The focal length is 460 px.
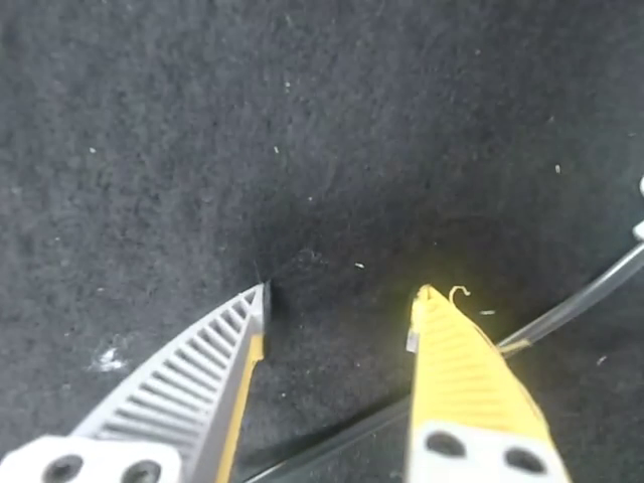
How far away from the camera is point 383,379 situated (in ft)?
0.416

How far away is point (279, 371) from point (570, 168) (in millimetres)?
90

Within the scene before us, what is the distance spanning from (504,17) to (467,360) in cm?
7.2

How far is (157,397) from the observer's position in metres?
0.084

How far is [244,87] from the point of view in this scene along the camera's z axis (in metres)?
0.100

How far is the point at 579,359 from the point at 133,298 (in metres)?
0.121

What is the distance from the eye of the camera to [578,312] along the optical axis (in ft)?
0.399

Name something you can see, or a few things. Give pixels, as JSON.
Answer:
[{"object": "thin cable", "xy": [575, 302]}]

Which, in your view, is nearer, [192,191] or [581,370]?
[192,191]

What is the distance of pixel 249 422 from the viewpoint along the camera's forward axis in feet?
0.426

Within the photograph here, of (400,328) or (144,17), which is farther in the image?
(400,328)

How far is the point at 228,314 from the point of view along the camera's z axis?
0.109m

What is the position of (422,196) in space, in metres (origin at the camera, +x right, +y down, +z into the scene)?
(0.027, -0.009, 0.110)

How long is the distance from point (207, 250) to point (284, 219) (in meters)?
0.020

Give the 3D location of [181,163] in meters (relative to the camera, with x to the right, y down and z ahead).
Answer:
(-0.030, -0.016, 0.105)

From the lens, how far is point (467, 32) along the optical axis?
9.8cm

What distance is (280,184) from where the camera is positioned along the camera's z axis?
0.108 meters
